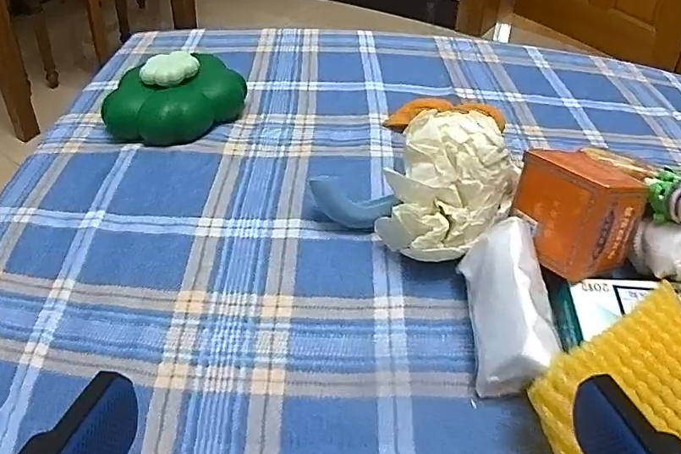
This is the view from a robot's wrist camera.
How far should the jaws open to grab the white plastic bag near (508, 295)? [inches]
1.2
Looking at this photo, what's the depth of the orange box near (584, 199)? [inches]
7.7
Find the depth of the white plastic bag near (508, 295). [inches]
7.4
